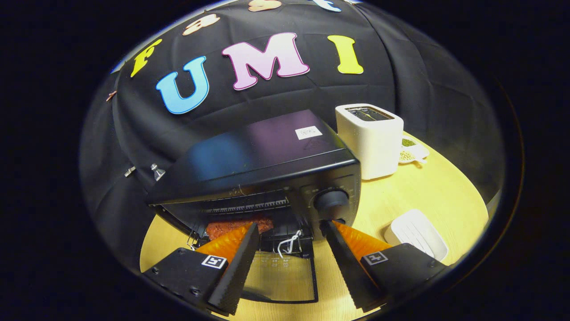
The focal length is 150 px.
The camera's distance to the point at (374, 243) comes out to 85 mm.
The range from the camera to the point at (314, 139) is 154 mm.
The depth at the point at (345, 237) is 104 mm.
Along the camera's viewing axis, the point at (187, 81) is 458 mm out.
